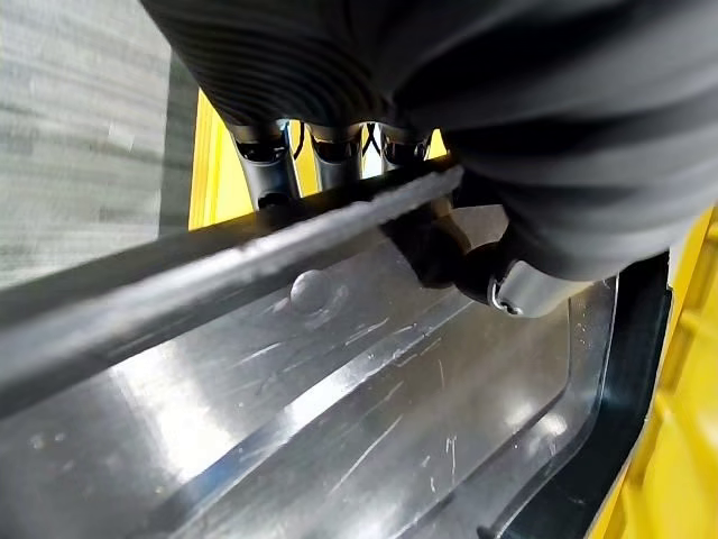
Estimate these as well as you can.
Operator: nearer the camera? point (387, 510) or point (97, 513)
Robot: point (97, 513)
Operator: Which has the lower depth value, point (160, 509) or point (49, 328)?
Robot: point (49, 328)
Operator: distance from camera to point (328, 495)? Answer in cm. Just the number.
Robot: 11.5
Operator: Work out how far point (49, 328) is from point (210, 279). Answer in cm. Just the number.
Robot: 2.7
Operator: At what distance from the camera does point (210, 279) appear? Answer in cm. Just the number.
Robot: 7.4
